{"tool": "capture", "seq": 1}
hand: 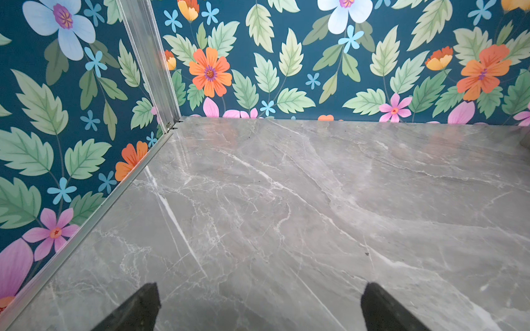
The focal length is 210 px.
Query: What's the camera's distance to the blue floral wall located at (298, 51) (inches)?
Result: The camera depth at the blue floral wall located at (298, 51) is 15.3 inches.
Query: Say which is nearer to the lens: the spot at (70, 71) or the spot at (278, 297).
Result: In the depth comparison of the spot at (70, 71) and the spot at (278, 297), the closer one is the spot at (278, 297).
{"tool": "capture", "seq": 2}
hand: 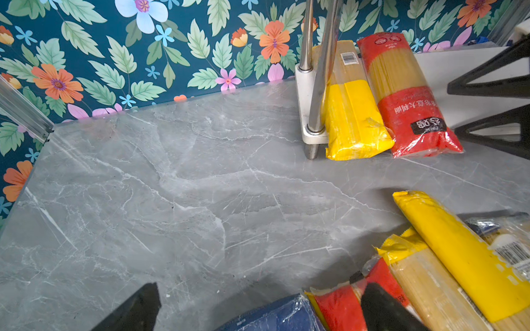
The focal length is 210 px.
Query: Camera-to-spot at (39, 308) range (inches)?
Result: The z-distance from the camera to the spot at (39, 308) is 11.1 inches.
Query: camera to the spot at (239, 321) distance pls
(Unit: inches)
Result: From where the picture was taken, the spot at (239, 321) is about 8.1 inches away.
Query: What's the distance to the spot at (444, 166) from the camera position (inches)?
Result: The spot at (444, 166) sits 14.3 inches from the camera.
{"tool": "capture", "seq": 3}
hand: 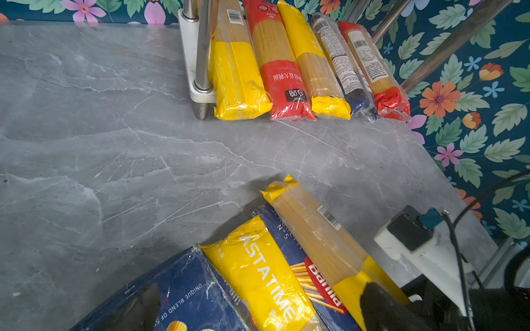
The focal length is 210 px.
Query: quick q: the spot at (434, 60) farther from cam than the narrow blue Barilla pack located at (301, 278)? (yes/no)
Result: yes
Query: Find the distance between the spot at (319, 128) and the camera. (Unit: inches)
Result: The range from the camera to the spot at (319, 128) is 18.7 inches.
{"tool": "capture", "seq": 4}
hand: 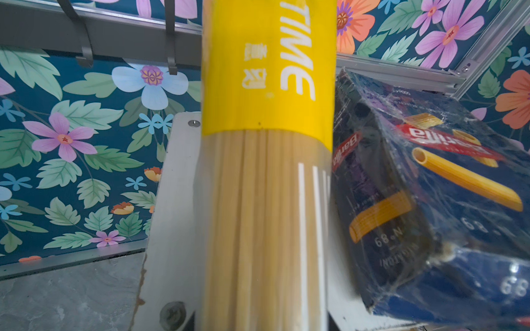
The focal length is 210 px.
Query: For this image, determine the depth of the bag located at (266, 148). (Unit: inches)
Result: From the lens, the bag located at (266, 148) is about 2.7 inches away.
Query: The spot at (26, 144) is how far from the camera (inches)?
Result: Looking through the camera, the spot at (26, 144) is about 10.7 inches away.
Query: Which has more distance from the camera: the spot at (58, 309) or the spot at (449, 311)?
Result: Of the spot at (449, 311) and the spot at (58, 309), the camera is farther from the spot at (58, 309).
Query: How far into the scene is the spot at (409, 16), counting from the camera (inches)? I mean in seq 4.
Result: The picture puts the spot at (409, 16) at a depth of 13.2 inches.
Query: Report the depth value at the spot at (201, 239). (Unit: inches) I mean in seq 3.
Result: Along the camera's viewing axis, the spot at (201, 239) is 11.6 inches out.
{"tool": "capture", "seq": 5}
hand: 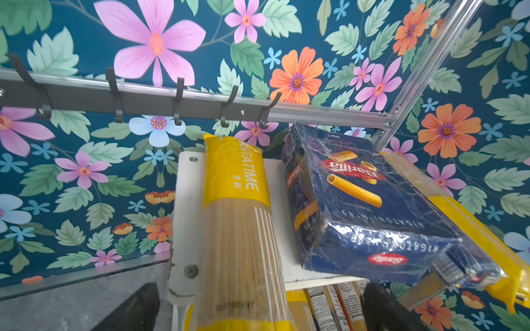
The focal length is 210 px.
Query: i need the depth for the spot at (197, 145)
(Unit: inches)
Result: The estimated depth of the spot at (197, 145) from the camera is 16.5 inches.
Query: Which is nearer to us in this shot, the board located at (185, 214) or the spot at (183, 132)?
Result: In the depth comparison of the board located at (185, 214) and the spot at (183, 132), the closer one is the board located at (185, 214).
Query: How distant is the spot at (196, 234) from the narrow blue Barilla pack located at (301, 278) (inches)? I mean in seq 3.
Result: The distance of the narrow blue Barilla pack located at (301, 278) from the spot at (196, 234) is about 6.2 inches.
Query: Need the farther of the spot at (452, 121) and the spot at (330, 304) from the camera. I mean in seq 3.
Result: Of the spot at (452, 121) and the spot at (330, 304), the camera is farther from the spot at (452, 121).
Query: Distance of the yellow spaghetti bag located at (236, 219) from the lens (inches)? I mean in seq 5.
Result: In camera coordinates, the yellow spaghetti bag located at (236, 219) has a depth of 7.7 inches.
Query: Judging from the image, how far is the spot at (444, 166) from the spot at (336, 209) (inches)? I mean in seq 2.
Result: The spot at (444, 166) and the spot at (336, 209) sit about 8.2 inches from each other.
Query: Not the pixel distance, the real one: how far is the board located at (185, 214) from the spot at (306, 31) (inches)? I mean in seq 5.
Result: Between the board located at (185, 214) and the spot at (306, 31), the distance is 13.4 inches.
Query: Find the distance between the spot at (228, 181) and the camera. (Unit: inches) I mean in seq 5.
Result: The spot at (228, 181) sits 9.2 inches from the camera.
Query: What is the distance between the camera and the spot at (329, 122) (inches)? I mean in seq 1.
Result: The z-distance from the camera to the spot at (329, 122) is 16.3 inches.
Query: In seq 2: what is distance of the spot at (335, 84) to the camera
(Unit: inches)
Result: The estimated depth of the spot at (335, 84) from the camera is 13.7 inches.
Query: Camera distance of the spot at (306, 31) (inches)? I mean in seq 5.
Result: Seen from the camera, the spot at (306, 31) lies at a depth of 14.6 inches.
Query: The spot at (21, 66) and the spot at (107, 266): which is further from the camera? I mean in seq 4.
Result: As for the spot at (21, 66) and the spot at (107, 266), the farther away is the spot at (107, 266).
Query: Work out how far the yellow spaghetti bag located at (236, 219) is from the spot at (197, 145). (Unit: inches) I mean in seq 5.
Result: A string stretched from the yellow spaghetti bag located at (236, 219) to the spot at (197, 145) would measure 10.3 inches.
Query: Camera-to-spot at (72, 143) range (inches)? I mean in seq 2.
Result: Seen from the camera, the spot at (72, 143) lies at a depth of 18.3 inches.
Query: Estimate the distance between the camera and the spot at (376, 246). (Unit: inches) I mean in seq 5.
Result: Judging by eye, the spot at (376, 246) is 7.1 inches from the camera.
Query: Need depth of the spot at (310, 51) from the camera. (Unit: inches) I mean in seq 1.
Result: Looking through the camera, the spot at (310, 51) is about 15.2 inches away.
